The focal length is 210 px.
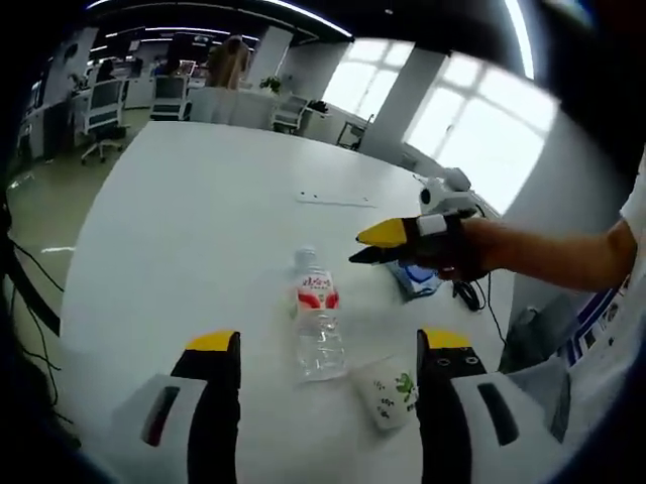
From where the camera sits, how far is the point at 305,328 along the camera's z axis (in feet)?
0.653

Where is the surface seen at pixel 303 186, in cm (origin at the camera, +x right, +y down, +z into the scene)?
(-6.8, -14.3, 54.7)

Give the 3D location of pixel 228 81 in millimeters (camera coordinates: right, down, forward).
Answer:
(-1117, -1769, 1673)

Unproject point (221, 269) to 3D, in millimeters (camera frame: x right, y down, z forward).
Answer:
(-143, 39, 255)

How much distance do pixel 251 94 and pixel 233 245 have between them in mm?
951

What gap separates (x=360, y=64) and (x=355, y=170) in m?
3.906

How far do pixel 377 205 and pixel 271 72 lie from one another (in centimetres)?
602.2

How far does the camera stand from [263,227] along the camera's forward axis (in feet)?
1.172

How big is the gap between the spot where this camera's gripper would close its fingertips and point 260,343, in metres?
0.126

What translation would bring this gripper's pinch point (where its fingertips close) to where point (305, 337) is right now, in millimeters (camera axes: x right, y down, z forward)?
(-21, 47, 72)

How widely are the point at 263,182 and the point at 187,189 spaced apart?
19.0 centimetres

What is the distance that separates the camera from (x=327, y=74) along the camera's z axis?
3753 millimetres

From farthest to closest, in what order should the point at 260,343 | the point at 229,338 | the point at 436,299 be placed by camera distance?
the point at 436,299, the point at 260,343, the point at 229,338

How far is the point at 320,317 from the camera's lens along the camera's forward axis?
20.4cm

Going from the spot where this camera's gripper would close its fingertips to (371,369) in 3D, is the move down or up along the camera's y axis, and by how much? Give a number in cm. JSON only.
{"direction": "down", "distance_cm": 7.7}

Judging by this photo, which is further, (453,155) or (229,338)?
(453,155)

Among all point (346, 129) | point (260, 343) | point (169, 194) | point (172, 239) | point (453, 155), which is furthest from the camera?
point (346, 129)

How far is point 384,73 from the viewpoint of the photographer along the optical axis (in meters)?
2.774

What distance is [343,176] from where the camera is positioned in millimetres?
737

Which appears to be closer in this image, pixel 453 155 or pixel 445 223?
pixel 445 223

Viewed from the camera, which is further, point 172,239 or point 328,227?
point 328,227

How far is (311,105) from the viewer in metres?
3.062

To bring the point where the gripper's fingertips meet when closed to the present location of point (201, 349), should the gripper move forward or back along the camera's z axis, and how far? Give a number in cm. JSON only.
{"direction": "back", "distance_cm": 4.6}

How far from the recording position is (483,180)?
77.17 inches

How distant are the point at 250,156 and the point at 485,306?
803 mm

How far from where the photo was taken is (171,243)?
243 mm

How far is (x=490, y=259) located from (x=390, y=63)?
13.210 feet
